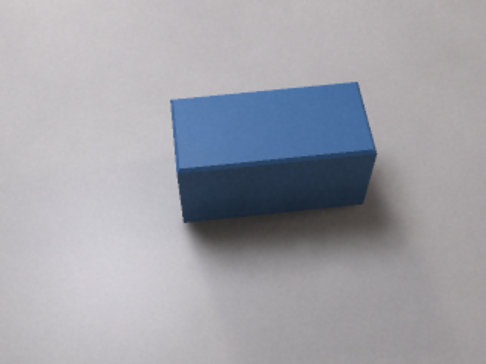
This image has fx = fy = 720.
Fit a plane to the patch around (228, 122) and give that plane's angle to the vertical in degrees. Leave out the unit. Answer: 90
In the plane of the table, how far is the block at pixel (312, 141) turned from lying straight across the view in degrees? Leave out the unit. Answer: 7
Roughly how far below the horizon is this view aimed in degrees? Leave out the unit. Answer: 57
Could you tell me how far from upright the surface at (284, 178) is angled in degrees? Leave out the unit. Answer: 0
